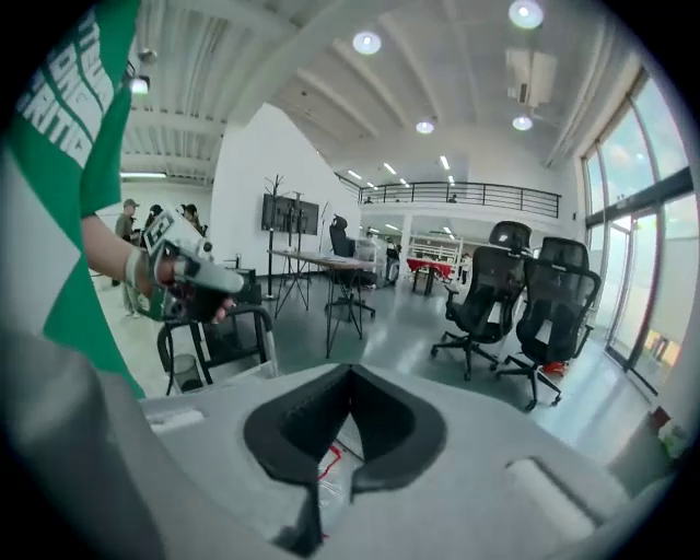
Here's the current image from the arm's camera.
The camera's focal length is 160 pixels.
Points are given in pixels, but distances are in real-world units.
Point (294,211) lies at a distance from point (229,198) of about 1.22m.
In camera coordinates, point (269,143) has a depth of 2.22m.
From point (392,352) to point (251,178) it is 3.22m.
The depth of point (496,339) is 0.99m.
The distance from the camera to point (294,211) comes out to 2.93m.
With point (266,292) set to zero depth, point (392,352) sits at -1.05m.
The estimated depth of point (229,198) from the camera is 1.95m.
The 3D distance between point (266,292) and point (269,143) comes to 2.61m.
